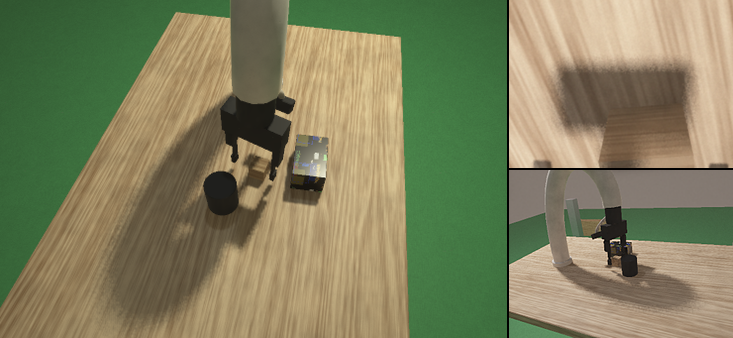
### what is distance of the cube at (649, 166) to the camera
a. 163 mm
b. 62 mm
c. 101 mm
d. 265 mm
c. 101 mm

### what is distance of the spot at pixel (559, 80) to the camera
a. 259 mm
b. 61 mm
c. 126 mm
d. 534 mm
c. 126 mm

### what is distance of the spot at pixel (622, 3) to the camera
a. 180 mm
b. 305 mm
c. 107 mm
c. 107 mm

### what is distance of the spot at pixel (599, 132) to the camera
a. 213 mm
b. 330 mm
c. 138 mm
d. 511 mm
c. 138 mm

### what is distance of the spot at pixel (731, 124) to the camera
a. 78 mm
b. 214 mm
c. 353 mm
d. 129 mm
d. 129 mm

